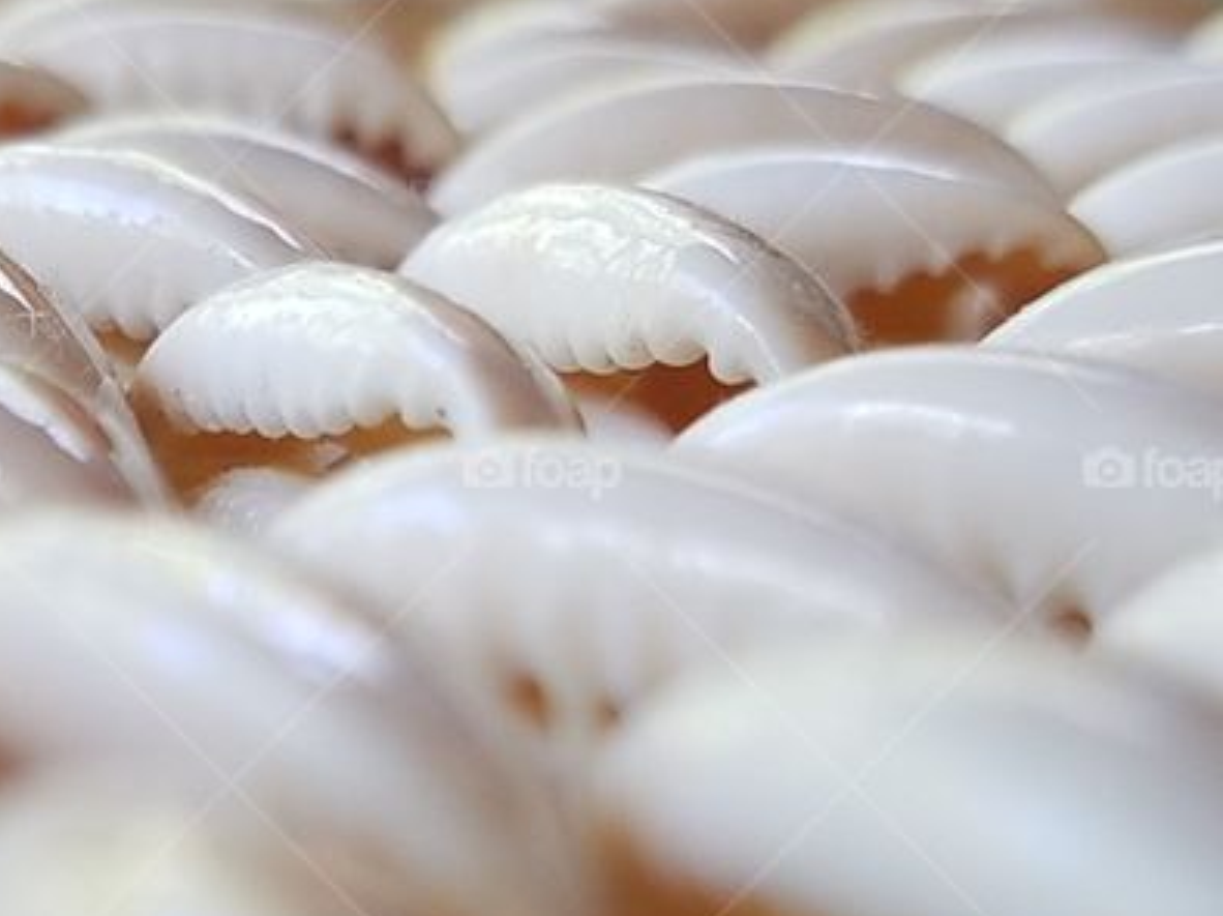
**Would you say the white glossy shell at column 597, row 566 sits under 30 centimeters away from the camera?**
Yes

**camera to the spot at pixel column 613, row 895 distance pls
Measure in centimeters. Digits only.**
16.1

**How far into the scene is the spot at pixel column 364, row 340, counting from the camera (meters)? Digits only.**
0.182

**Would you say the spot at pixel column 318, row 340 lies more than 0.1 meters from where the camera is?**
Yes

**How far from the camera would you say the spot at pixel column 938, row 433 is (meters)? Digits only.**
0.176

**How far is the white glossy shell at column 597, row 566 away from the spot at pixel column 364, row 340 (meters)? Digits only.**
0.016

